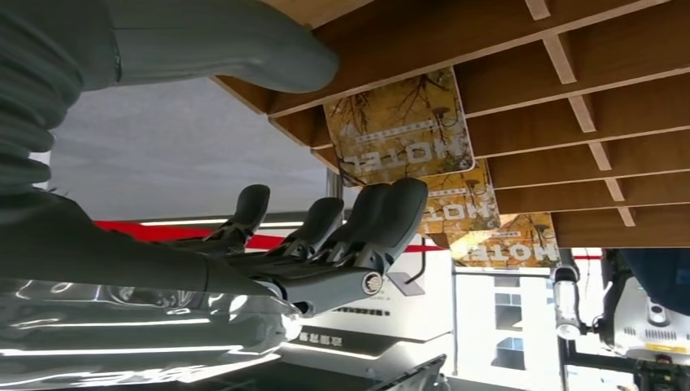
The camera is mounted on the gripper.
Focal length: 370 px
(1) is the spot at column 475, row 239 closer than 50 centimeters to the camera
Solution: yes
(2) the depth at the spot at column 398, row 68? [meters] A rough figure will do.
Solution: about 0.14 meters
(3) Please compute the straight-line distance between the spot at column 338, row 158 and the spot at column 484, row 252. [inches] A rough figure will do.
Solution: about 6 inches
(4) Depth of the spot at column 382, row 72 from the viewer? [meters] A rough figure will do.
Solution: about 0.14 meters
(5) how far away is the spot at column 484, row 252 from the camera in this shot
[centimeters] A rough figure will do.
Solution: about 27 centimeters
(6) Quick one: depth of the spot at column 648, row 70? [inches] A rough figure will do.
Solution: about 5 inches
